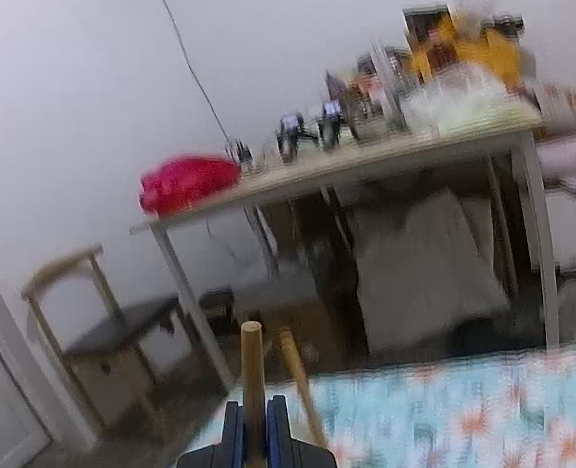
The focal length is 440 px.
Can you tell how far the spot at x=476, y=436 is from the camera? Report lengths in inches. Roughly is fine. 14in.
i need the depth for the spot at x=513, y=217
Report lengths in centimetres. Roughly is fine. 162cm.
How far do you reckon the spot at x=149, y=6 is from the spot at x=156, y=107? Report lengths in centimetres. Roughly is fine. 75cm.
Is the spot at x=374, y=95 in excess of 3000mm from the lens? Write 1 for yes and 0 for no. 0
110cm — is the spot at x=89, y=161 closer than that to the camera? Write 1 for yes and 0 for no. 0
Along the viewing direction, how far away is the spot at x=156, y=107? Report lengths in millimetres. 2263mm.
